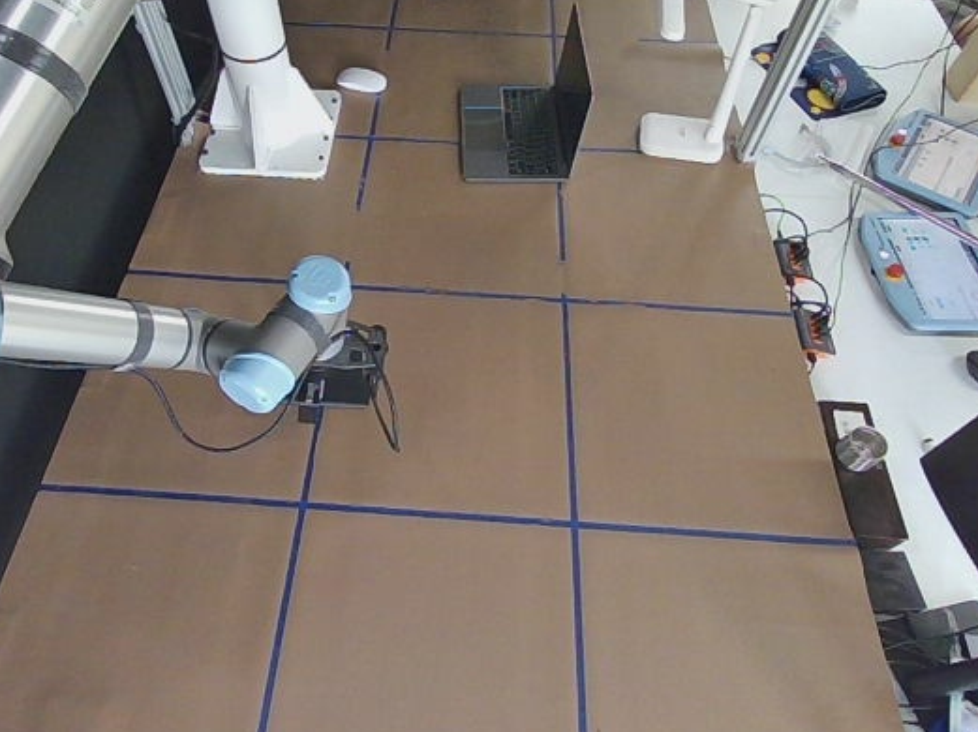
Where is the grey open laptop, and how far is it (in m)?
(520, 134), 1.474 m
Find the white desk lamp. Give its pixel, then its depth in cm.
(671, 136), 145.4 cm
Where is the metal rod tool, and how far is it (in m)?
(855, 175), 1.555 m
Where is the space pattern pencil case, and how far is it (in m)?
(830, 79), 1.727 m
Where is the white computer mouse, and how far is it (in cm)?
(363, 79), 156.3 cm
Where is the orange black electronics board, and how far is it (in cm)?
(811, 323), 129.0 cm
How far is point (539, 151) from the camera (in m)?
1.451
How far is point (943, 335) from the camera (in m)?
1.310
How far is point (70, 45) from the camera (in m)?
0.534
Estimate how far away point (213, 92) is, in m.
1.414
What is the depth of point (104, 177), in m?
1.354
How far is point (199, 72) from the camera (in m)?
1.382
